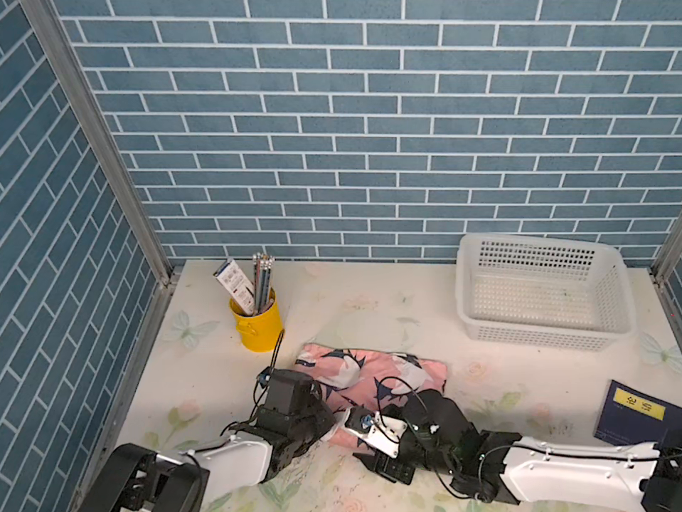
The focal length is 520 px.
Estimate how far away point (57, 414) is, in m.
0.883
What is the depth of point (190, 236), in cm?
119.9
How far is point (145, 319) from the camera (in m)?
1.195
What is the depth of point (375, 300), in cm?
117.8
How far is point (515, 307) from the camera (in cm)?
116.0
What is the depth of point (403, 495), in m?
0.895
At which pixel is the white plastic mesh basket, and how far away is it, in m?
(533, 293), 1.190 m
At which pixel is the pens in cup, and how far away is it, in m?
(262, 265), 0.996 m
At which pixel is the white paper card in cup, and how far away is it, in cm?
(227, 273), 98.4 cm
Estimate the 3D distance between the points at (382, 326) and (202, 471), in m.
0.673
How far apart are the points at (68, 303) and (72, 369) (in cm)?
11.5
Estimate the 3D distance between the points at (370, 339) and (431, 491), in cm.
34.4
